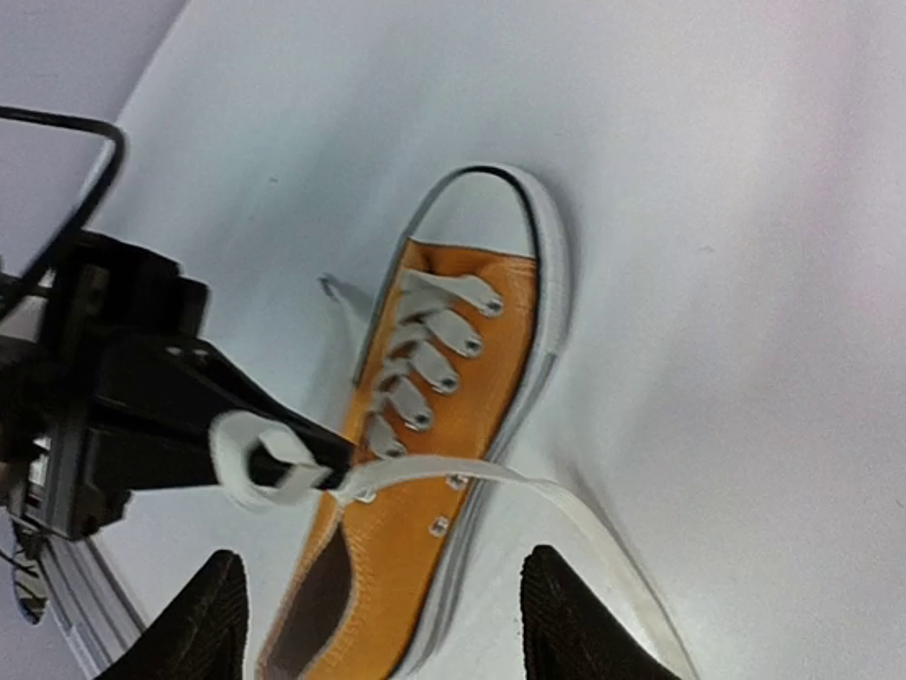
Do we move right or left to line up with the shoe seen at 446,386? Right
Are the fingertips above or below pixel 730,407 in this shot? Below
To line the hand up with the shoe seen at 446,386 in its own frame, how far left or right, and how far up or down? Right by 2.1 centimetres, then down by 3.5 centimetres
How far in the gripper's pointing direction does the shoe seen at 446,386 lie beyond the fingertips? 10.7 centimetres
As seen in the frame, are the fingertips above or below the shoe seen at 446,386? Below
